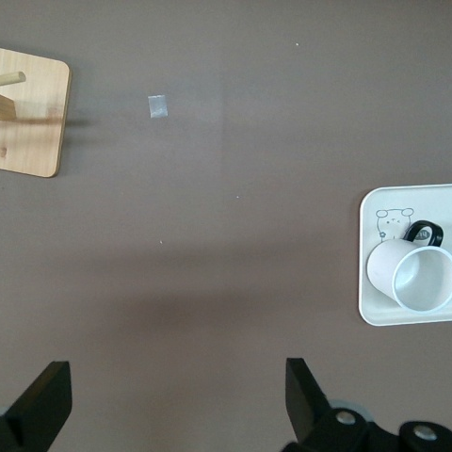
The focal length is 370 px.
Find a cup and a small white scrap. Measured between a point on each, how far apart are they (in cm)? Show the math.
Cup: pixel (417, 275), depth ≈ 56.0 cm
Small white scrap: pixel (157, 103), depth ≈ 51.3 cm
Difference across the image ≈ 46.7 cm
Depth difference = 56.0 - 51.3 = 4.7 cm
Distance = √(difference across the image² + depth difference²) = √(46.7² + 4.7²) = 46.9 cm
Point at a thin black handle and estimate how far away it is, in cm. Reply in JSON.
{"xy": [417, 226], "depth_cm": 53.3}
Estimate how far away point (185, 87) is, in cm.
51.3
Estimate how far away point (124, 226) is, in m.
0.536
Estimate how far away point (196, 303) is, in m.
0.559
